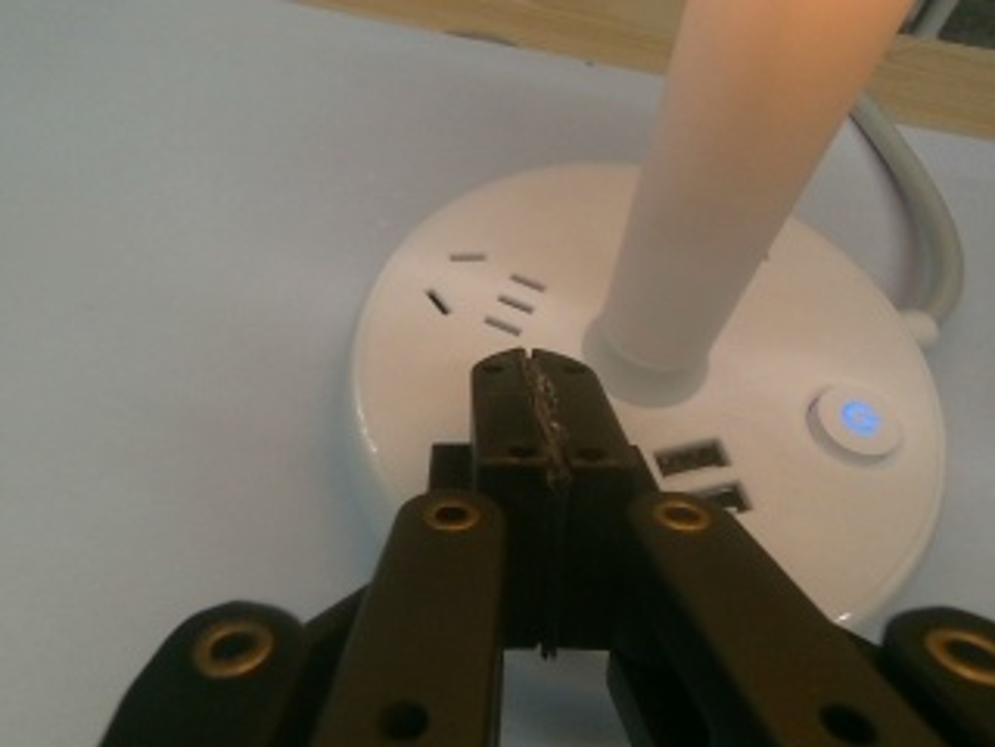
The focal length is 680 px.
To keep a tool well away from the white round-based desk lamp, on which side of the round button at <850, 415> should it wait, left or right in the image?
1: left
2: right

2

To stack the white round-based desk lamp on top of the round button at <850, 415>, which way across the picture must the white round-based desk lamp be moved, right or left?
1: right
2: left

1

